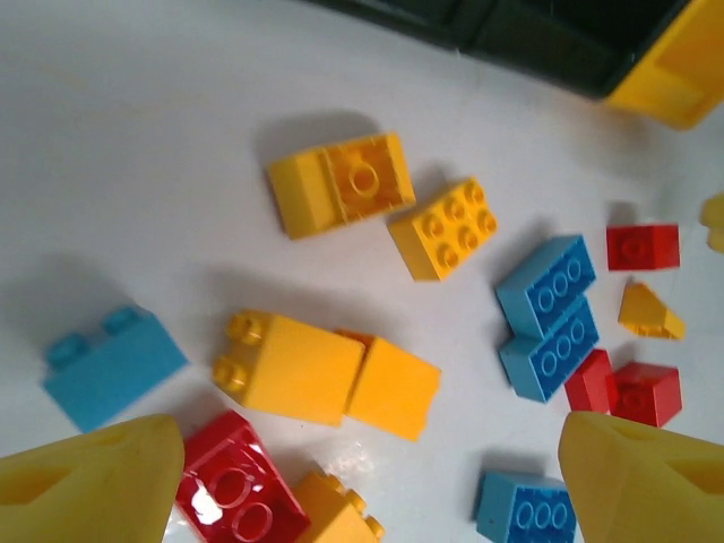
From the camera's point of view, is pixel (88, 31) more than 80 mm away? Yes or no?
yes
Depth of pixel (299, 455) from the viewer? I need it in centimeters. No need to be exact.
about 18 cm
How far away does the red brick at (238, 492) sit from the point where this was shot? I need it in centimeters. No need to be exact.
about 15 cm
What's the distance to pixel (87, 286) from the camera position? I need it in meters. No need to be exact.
about 0.14 m
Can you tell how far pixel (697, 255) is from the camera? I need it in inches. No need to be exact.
about 16 in
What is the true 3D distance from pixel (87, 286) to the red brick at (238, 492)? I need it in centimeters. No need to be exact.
about 8 cm
